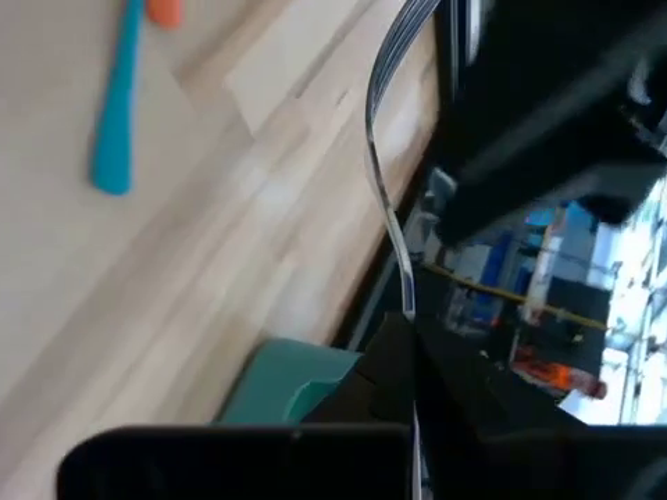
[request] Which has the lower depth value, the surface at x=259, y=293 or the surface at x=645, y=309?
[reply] the surface at x=259, y=293
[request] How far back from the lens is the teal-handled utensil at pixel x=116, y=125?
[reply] ~0.197 meters
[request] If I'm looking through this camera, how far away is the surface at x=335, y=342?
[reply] ~0.470 meters
